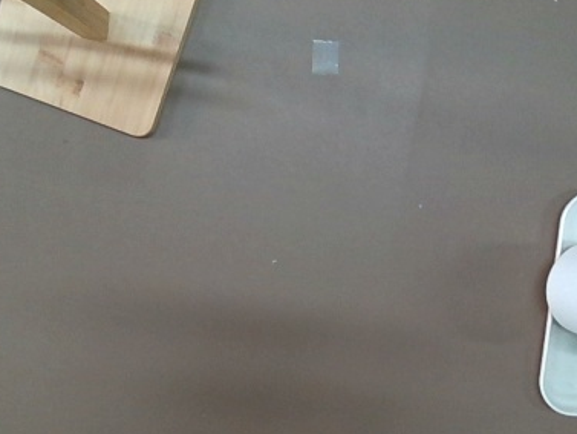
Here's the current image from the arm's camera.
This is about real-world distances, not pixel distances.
- Work out how far the spot at pixel (121,193) is from the spot at pixel (334,39).
- 24.4 cm.
- depth from camera for the spot at pixel (2,154)
- 57.1 cm.
- So is the spot at pixel (288,11) further from the camera than 30 cm, would you say?
- Yes.
- depth of the spot at pixel (121,193)
- 56.7 cm.
- how far away is the spot at pixel (449,195) from the camera in this shot
- 55.3 cm.
- How far is the spot at pixel (334,39) from where the picture was taken?
- 55.1 cm.
- In this picture, how far from the camera is the spot at pixel (386,430)?
- 56.6 cm.
- Report the depth value at the spot at pixel (319,419).
- 56.8 cm.
